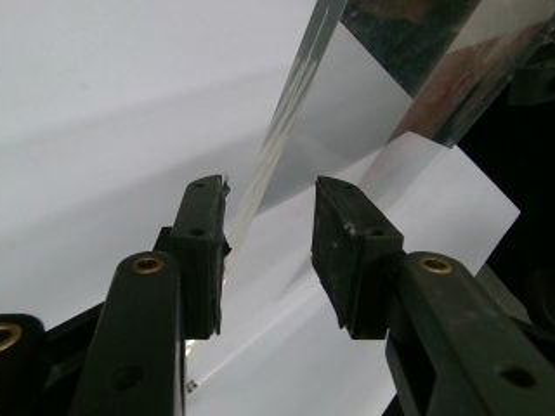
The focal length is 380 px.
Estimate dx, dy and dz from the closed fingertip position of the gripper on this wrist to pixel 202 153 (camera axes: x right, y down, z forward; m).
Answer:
(-0.063, -0.044, 0.225)

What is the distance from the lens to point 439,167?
0.509 metres

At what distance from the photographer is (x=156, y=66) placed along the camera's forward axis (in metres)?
0.358

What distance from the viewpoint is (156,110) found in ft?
1.089

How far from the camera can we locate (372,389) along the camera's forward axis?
0.299 metres

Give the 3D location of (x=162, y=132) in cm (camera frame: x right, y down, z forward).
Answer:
(-10.1, -6.6, 32.3)

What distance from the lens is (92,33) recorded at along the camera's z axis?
0.339 metres

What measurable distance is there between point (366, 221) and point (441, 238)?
0.390 metres

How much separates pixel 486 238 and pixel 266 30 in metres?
0.376

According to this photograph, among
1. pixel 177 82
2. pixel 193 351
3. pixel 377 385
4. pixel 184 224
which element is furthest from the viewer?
pixel 177 82

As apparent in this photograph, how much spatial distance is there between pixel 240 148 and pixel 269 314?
15.8 centimetres

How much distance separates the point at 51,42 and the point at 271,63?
236mm

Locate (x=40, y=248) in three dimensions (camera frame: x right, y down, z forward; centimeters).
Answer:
(-15.4, 2.7, 23.2)

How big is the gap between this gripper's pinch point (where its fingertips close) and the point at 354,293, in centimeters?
4.1

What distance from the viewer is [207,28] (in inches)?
16.66

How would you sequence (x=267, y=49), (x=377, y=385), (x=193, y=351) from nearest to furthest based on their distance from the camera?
(x=193, y=351)
(x=377, y=385)
(x=267, y=49)

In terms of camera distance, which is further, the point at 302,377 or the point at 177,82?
the point at 177,82

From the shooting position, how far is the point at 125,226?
0.874ft

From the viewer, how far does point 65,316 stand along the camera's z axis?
0.220 m

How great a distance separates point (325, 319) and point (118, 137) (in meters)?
0.225

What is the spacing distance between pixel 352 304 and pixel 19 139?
0.917 feet

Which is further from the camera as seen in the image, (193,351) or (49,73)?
(49,73)

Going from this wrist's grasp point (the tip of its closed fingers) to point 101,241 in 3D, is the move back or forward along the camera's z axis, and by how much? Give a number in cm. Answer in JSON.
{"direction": "forward", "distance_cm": 14.5}

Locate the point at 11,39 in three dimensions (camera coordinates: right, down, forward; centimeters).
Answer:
(-22.3, -14.2, 29.5)

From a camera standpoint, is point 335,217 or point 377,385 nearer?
point 335,217

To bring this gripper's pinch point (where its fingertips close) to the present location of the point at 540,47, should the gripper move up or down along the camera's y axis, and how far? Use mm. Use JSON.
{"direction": "up", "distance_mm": 95}

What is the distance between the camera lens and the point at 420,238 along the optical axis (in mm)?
418
